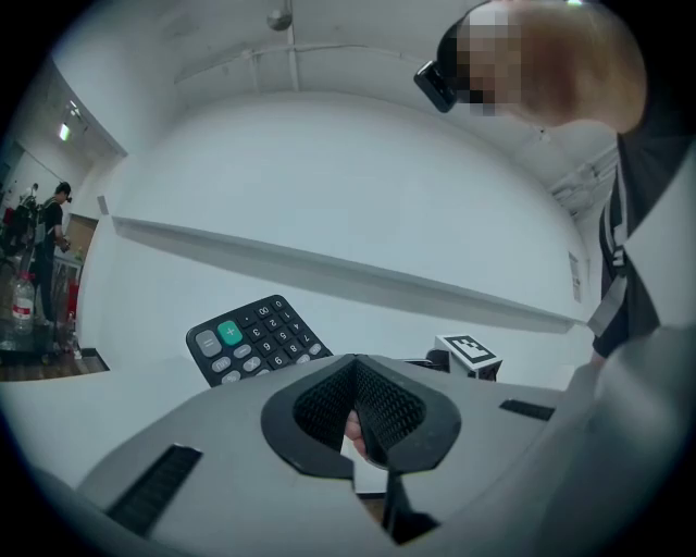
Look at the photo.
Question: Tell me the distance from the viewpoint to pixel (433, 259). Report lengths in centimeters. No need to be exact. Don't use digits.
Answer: Sixty-eight centimetres.

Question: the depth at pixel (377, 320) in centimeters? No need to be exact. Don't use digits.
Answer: Seventy-eight centimetres.

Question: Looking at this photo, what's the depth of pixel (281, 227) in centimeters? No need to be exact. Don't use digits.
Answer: Sixty-eight centimetres.

